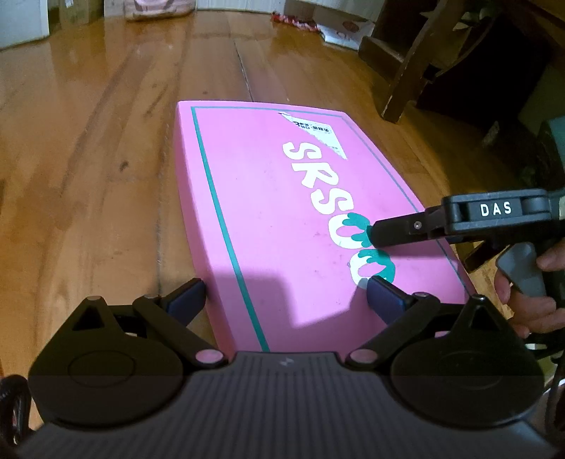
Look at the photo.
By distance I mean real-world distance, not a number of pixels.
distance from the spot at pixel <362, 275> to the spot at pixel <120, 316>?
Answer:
Approximately 130 mm.
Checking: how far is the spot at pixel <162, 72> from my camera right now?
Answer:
Approximately 421 mm.
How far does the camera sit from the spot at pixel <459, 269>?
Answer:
Approximately 167 mm.
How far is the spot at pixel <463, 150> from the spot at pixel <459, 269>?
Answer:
Approximately 476 mm.
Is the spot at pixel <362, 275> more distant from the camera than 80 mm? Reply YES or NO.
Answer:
YES.
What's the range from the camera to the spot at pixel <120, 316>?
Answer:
Approximately 76 mm.
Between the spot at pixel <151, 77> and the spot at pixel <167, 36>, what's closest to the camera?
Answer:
The spot at pixel <151, 77>.
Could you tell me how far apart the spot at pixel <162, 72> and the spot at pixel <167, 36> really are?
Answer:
Approximately 289 mm.
